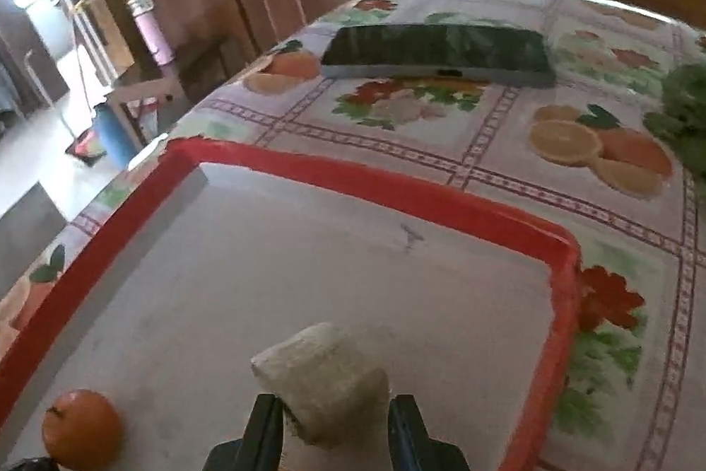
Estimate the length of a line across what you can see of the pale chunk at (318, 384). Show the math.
Real size ~ 2.6 cm
Opposite edges: (287, 408), (362, 351)
Size in the image = sqrt((362 - 287)**2 + (408 - 351)**2) = 94 px
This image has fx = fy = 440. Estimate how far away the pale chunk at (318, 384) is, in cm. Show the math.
Depth = focal length * real size / size in the image = 440 * 2.6 / 94 = 12.2 cm
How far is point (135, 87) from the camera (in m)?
1.149
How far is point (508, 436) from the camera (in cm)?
12.9
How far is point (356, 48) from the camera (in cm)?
28.0
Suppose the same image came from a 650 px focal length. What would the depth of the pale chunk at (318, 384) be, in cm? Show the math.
Depth = focal length * real size / size in the image = 650 * 2.6 / 94 = 18.0 cm
